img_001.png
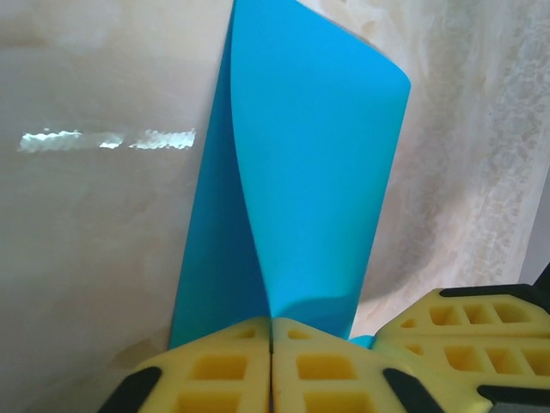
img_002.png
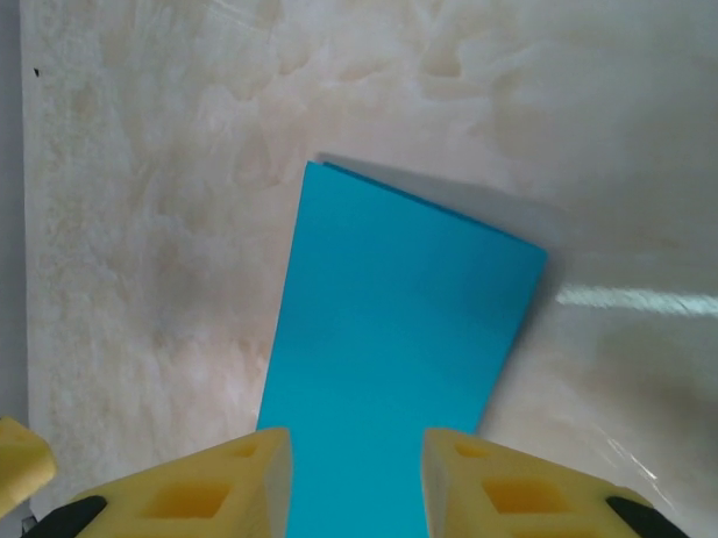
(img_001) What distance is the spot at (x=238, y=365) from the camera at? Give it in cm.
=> 7.2 centimetres
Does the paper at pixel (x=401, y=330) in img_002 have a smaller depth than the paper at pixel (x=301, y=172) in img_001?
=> No
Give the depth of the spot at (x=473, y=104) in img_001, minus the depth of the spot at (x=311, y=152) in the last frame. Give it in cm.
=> 2.9 centimetres
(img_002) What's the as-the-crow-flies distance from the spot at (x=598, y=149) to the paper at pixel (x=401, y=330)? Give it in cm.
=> 7.4 centimetres
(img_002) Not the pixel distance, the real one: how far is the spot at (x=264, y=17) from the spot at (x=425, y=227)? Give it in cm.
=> 12.7 centimetres
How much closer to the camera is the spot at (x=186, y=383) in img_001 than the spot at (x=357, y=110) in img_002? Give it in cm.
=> 10.0 centimetres
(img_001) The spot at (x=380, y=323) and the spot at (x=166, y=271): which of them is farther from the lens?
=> The spot at (x=380, y=323)
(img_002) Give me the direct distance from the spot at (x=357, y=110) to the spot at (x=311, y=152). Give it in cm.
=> 2.7 centimetres
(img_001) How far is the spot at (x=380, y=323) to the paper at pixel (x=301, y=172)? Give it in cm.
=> 11.5 centimetres
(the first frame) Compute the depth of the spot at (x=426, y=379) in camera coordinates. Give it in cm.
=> 9.6 centimetres
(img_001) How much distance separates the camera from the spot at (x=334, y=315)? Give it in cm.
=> 14.3 centimetres
